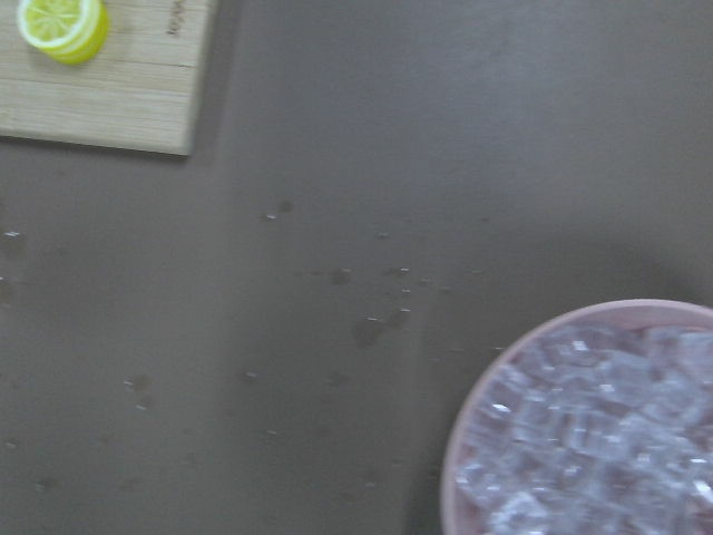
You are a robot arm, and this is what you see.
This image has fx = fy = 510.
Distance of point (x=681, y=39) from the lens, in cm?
36.2
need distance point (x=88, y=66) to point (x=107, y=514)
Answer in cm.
35.4
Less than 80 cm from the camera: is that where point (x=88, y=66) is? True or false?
True
